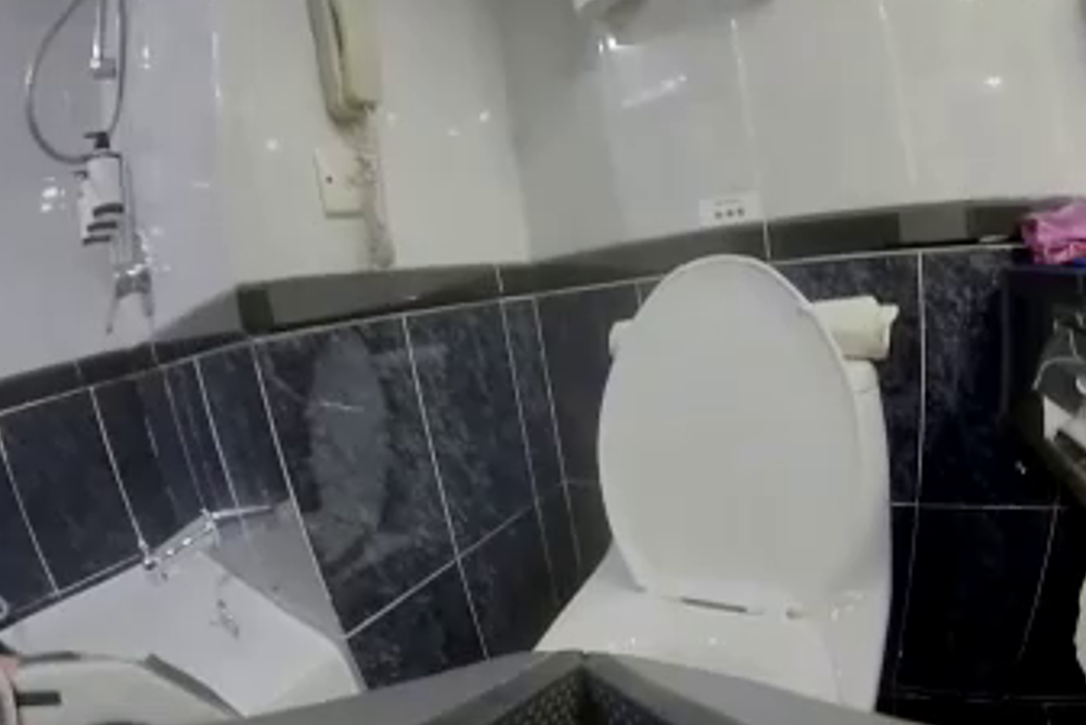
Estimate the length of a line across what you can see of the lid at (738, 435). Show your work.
True span: about 33.3 cm
Edge pixels: (601, 435), (858, 435)
Span in pixels = 858 - 601 = 257 px
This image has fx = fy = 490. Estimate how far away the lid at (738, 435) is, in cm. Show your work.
Distance = focal length * true span / span in pixels = 490 * 33.3 / 257 = 63.5 cm
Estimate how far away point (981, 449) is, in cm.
63.1
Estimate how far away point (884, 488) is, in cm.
59.6
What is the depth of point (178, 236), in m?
0.55
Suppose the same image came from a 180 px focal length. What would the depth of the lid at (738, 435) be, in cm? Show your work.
Distance = focal length * true span / span in pixels = 180 * 33.3 / 257 = 23.3 cm
